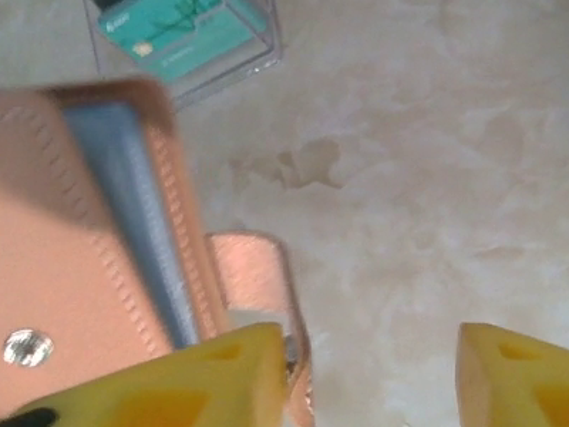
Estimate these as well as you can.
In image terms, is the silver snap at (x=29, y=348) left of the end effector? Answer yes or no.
Yes
